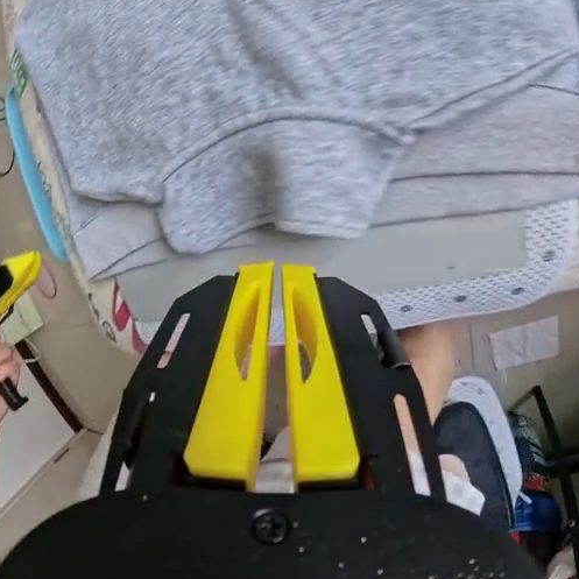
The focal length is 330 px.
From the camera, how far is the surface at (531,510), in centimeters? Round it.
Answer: The camera is 69 cm from the surface at (531,510).
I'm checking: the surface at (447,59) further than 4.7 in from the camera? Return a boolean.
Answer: true
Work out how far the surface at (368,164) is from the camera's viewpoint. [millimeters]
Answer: 205 mm or so.
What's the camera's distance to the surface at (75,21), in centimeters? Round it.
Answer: That's 21 cm.
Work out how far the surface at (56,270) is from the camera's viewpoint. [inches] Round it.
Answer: That's 52 in.
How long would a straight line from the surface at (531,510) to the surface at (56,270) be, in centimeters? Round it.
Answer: Approximately 207 cm.
